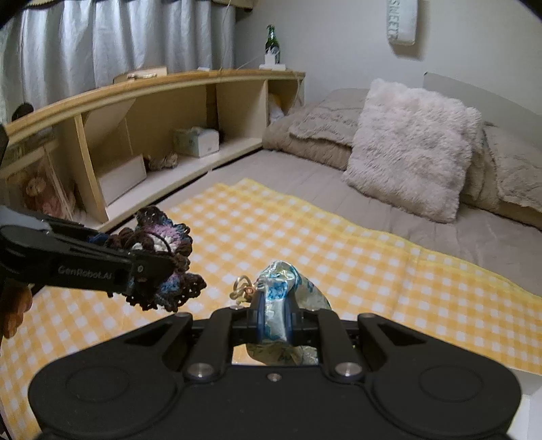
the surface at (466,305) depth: 339 millimeters.
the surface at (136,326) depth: 305 millimeters.
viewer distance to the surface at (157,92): 674 millimeters.
